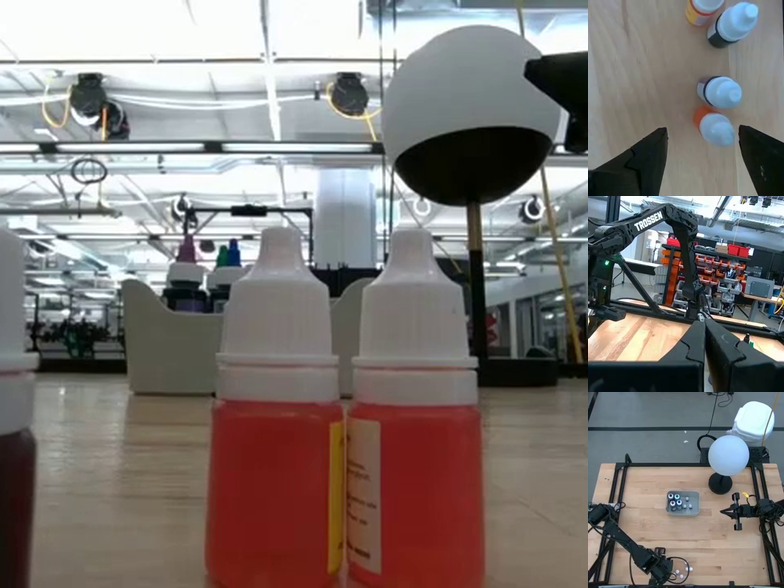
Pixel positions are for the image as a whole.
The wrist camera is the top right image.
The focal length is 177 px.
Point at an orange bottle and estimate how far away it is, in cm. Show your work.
Pixel: (715, 128)
Opposite edges: (706, 140), (721, 115)
Size in the image = √((721 − 706)² + (140 − 115)²) = 29 px
Real size ≈ 1.6 cm
Distance from the camera = focal length × real size / size in the image = 177 × 1.6 / 29 = 9.8 cm
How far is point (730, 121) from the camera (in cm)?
13.5
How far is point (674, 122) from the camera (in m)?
0.129
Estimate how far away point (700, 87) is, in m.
0.121
